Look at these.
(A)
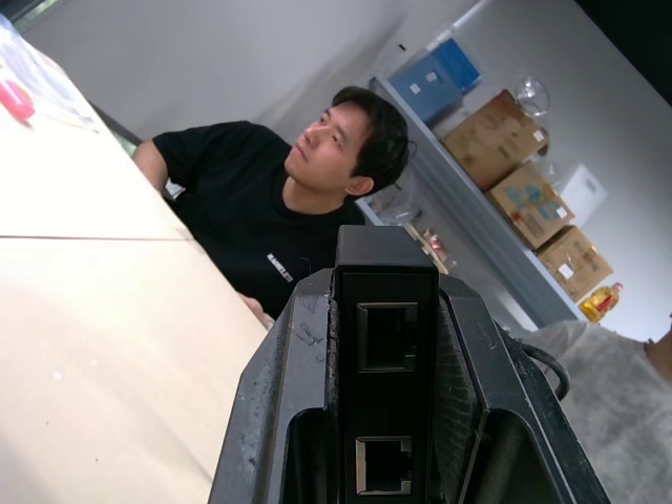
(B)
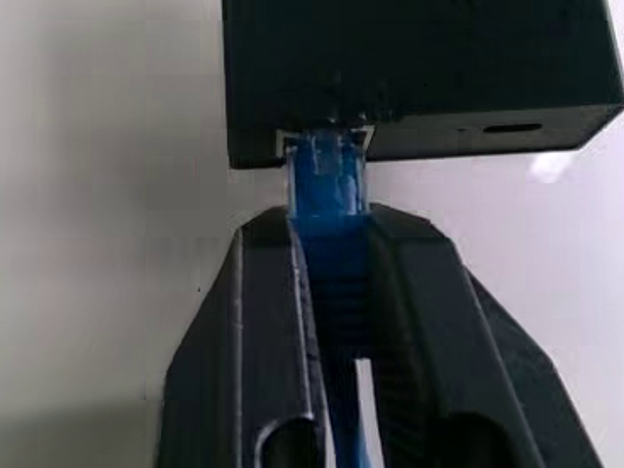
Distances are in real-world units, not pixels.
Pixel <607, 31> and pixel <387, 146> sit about 3 centimetres from each other.
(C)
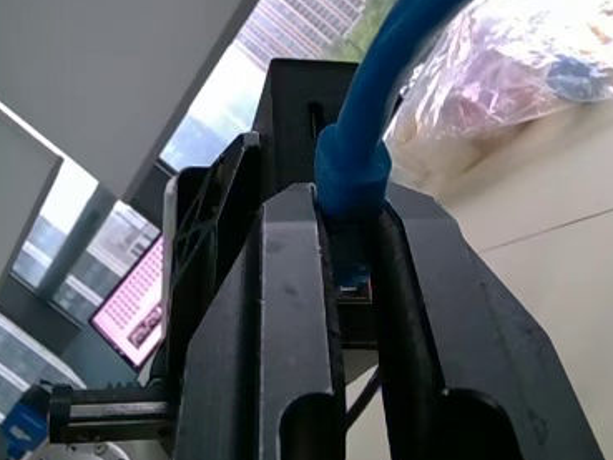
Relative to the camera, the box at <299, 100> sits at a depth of 13 centimetres.
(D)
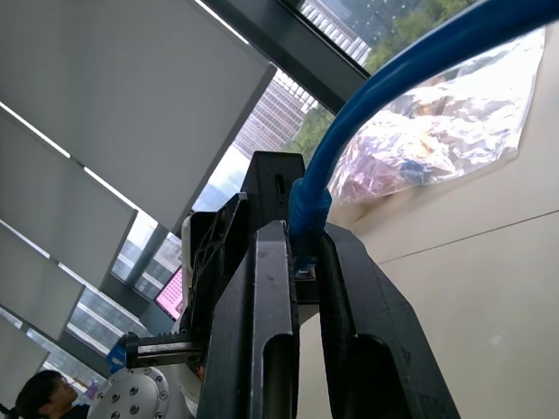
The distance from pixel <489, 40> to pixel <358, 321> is 5 centimetres.
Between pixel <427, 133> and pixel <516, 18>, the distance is 47 centimetres.
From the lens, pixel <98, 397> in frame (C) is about 16 centimetres away.
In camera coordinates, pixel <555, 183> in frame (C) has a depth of 44 centimetres.
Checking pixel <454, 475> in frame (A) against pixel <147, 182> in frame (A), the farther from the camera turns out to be pixel <147, 182> in frame (A).
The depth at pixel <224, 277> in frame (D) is 14 centimetres.
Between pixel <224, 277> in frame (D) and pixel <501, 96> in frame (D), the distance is 44 centimetres.
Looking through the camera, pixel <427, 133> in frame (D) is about 48 centimetres away.
